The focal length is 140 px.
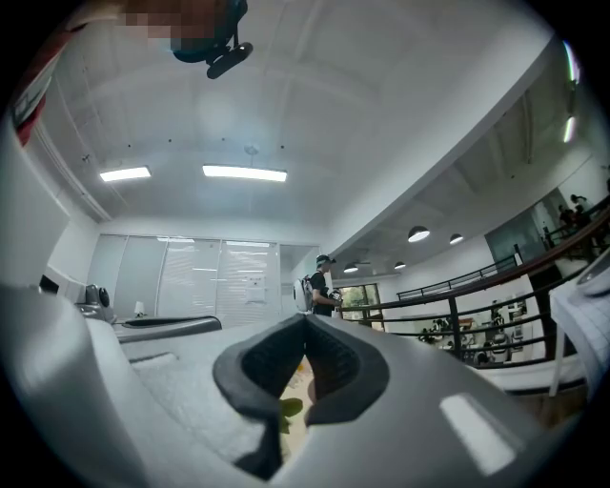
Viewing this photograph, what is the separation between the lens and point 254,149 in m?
1.521

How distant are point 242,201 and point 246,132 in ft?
4.778

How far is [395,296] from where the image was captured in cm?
685.3

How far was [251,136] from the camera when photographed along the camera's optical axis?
6.907 ft

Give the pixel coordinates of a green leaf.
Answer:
(289,408)

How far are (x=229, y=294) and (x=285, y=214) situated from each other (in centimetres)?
207.2

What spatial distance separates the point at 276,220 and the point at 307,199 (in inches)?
38.09

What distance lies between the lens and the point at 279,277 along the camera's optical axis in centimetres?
269.4

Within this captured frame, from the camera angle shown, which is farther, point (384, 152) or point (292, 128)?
point (292, 128)

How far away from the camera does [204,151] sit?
2101 mm

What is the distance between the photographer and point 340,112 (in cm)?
187.0

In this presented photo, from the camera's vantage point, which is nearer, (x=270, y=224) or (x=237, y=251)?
(x=237, y=251)

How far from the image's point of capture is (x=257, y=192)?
296.1cm

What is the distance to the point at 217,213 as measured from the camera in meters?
2.785

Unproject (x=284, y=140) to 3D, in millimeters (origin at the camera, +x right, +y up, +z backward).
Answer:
(-378, 1857, -2263)

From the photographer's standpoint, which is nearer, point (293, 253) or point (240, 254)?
point (240, 254)

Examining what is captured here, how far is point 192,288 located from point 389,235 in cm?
621.8

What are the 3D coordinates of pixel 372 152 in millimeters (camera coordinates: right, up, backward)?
(1060, 1438, -1949)
